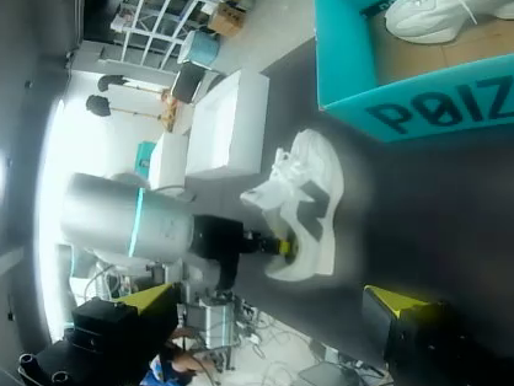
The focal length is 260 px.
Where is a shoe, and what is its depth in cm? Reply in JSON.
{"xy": [298, 199], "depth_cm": 44.7}
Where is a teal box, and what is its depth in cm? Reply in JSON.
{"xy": [410, 100], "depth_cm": 24.5}
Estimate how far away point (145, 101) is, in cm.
425.1
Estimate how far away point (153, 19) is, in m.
3.135
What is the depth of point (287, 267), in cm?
46.6
